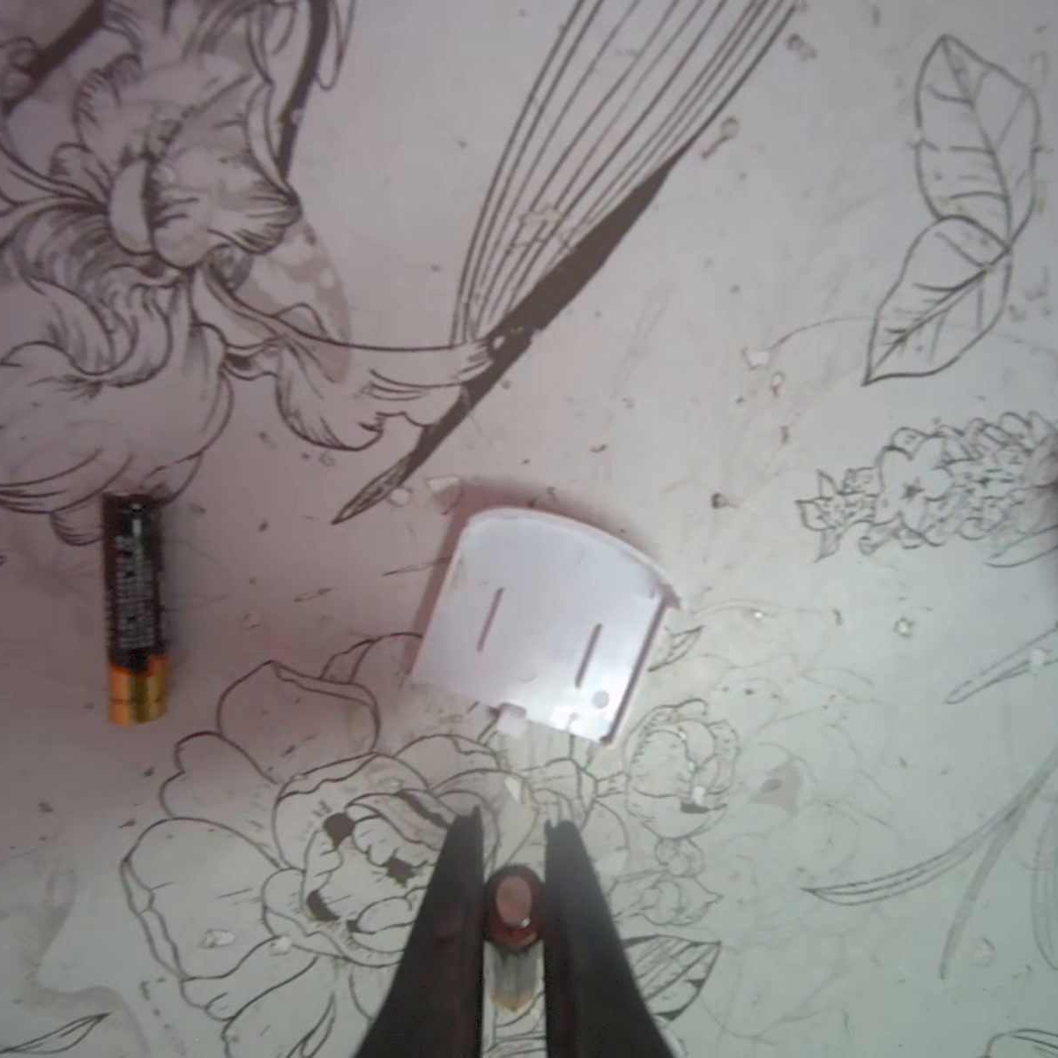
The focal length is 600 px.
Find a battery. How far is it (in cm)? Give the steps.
Location: (137, 659)
Edge pixels: (129, 494), (139, 723)
Size in the image = √((139 − 129)² + (723 − 494)²) = 229 px
True size ≈ 4.2 cm
Depth = focal length × true size ÷ size in the image = 600 × 4.2 ÷ 229 = 11.0 cm
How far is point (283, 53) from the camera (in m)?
0.11
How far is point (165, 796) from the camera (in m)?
0.13
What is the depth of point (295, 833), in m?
0.13
